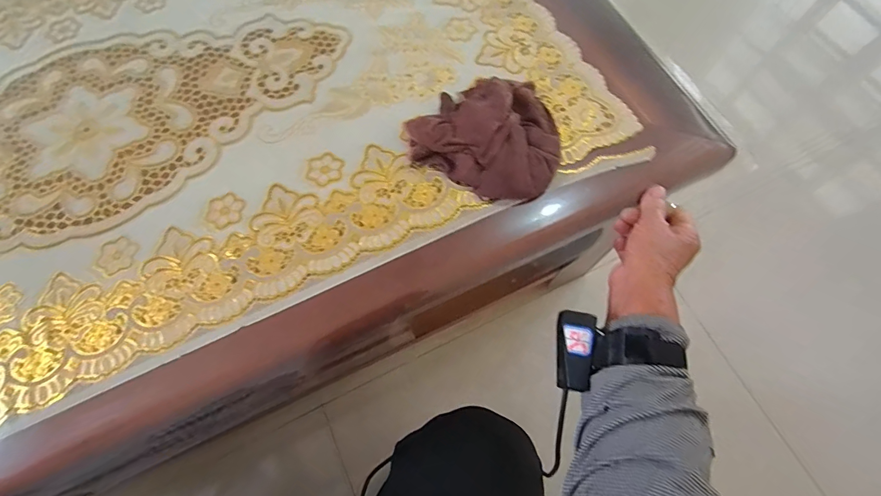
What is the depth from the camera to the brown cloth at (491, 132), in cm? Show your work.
Opposite edges: (405, 135), (559, 135)
Physical size across the view ≈ 17.7 cm
Apparent size = 559 − 405 = 154 px
Focal length ≈ 410 px
Depth = focal length × physical size / apparent size = 410 × 17.7 / 154 = 47.1 cm
